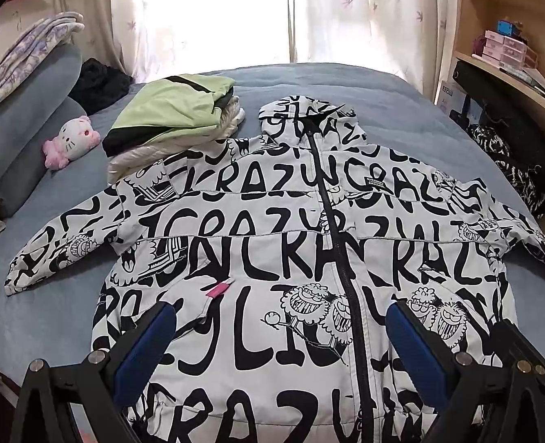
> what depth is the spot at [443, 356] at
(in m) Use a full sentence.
Seen from the camera, the spot at [443, 356] lies at a depth of 0.060 metres.
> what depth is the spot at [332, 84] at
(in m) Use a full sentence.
Seen from the camera, the spot at [332, 84] lies at a depth of 0.854 metres.
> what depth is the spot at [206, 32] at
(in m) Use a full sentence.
Seen from the camera, the spot at [206, 32] lies at a depth of 0.990 metres.
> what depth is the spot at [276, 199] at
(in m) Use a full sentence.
Seen from the camera, the spot at [276, 199] lies at a depth of 0.415 metres.
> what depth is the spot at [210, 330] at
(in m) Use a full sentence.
Seen from the camera, the spot at [210, 330] lies at a depth of 0.253 metres.
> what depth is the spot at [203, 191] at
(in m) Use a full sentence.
Seen from the camera, the spot at [203, 191] lies at a depth of 0.423 metres.
